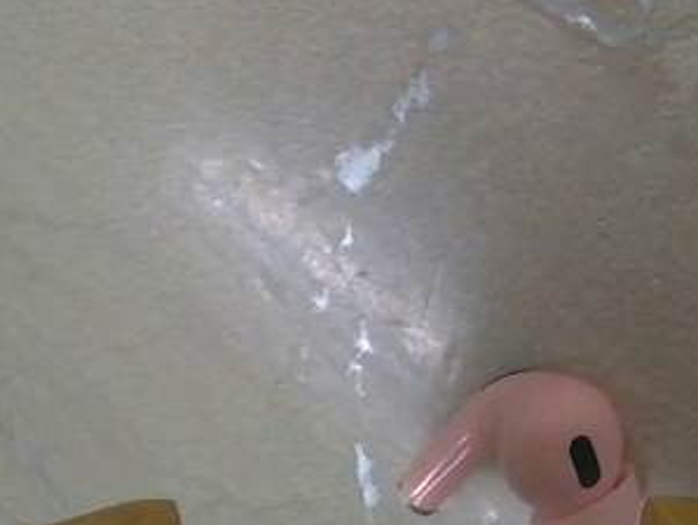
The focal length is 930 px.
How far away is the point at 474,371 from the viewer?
0.122 metres

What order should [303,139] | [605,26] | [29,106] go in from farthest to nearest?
[29,106]
[303,139]
[605,26]

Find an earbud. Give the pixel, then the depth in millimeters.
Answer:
(539, 462), 105 millimeters

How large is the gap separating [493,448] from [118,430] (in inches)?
2.61

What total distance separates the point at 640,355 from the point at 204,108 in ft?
0.228

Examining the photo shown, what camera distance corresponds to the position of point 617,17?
0.344ft

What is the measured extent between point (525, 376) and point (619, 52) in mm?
41

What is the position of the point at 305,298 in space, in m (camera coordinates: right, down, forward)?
(-0.006, 0.005, 0.132)

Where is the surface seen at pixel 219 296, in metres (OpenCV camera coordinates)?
(-0.019, 0.005, 0.139)

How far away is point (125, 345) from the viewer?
149 millimetres

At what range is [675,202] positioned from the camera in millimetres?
106

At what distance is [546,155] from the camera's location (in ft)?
0.367

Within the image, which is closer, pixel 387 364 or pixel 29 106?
pixel 387 364

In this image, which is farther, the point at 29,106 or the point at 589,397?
the point at 29,106

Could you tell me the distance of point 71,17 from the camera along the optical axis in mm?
143

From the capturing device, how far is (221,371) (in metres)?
0.141

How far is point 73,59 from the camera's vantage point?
0.472ft

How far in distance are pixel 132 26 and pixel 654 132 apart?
0.255 ft
